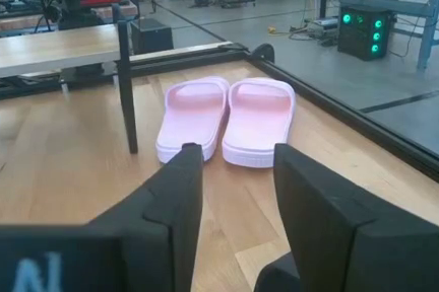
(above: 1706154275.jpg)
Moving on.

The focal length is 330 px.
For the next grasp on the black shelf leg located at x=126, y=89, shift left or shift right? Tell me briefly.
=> I'm going with left.
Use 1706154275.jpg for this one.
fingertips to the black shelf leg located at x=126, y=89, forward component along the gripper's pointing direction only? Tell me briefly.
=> 310 mm or so.
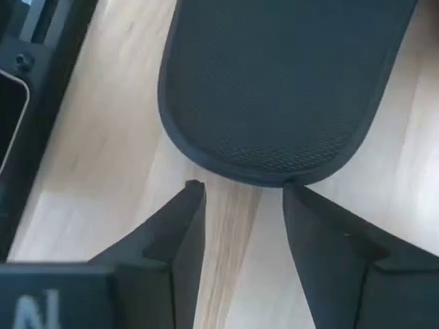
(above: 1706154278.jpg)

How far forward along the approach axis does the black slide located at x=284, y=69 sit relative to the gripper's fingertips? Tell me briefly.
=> I'd say 19 mm.
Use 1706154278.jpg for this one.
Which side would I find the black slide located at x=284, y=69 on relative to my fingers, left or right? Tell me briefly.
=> Pretty sure it's right.
